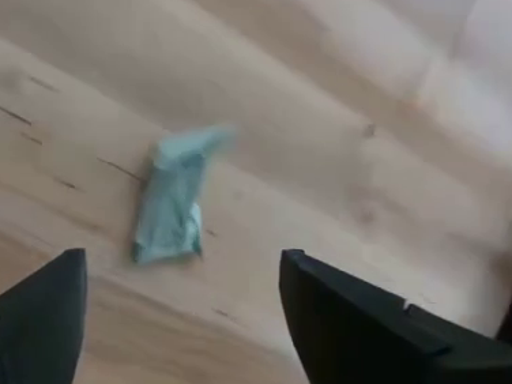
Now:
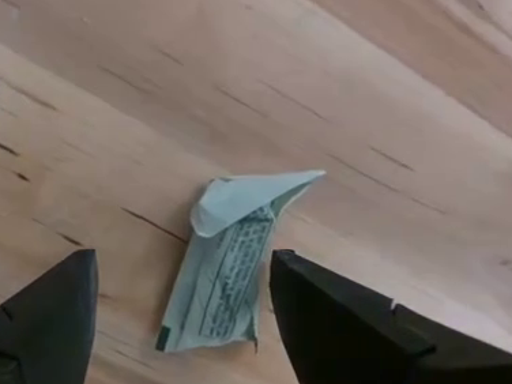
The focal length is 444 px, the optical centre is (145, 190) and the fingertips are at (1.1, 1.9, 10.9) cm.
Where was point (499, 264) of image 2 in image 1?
[350, 192]
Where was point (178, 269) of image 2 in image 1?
[142, 202]
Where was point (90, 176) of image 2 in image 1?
[81, 138]
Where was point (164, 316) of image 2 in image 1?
[135, 237]
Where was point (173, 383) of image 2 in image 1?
[143, 289]
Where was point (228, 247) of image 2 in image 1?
[177, 184]
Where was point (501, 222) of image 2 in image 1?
[348, 163]
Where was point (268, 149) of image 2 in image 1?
[193, 113]
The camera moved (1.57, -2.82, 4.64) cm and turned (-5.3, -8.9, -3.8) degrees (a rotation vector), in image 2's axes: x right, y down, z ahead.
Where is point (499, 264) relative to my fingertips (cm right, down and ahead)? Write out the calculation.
In image 1: (350, 192)
Lens distortion: small
With the camera's turn undone = (350, 192) rotated by (5.3, 8.9, 3.8) degrees = (442, 166)
Shift in y = 166 - 264 = -98 px
Pixels from centre = 166 - 190 = -24 px
Depth = (focal length * move down - pixels from centre * move ahead) / shift = (444 * (-2.82) - (-24) * 4.64) / (-98) = (-1252.08 - (-111.36)) / (-98) = -1140.72 / (-98) = 11.6 cm
Right of the camera ≈ 9.4 cm
Down from the camera ≈ 2.0 cm
From the fingertips = (right, down, depth) - fingertips = (9.4, 2.0, 11.6) - (1.1, 1.9, 10.9) = (8.3, 0.1, 0.7) cm
Between the fingers? no
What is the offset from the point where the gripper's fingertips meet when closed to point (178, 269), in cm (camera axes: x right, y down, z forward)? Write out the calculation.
In image 1: (142, 202)
Lens distortion: small
With the camera's turn undone = (142, 202) rotated by (5.3, 8.9, 3.8) degrees = (212, 163)
Shift in y = 163 - 269 = -106 px
Pixels from centre = 163 - 190 = -27 px
Depth = (focal length * move down - pixels from centre * move ahead) / shift = (444 * (-2.82) - (-27) * 4.64) / (-106) = (-1252.08 - (-125.28)) / (-106) = -1126.8 / (-106) = 10.6 cm
Right of the camera = (x - centre x) * depth / focal length = (178 - 145) * 10.6 / 444 = 0.8 cm
Down from the camera = (y - centre y) * depth / focal length = (269 - 190) * 10.6 / 444 = 1.9 cm
From the fingertips = (right, down, depth) - fingertips = (0.8, 1.9, 10.6) - (1.1, 1.9, 10.9) = (-0.3, 0.0, -0.3) cm
Between the fingers? yes
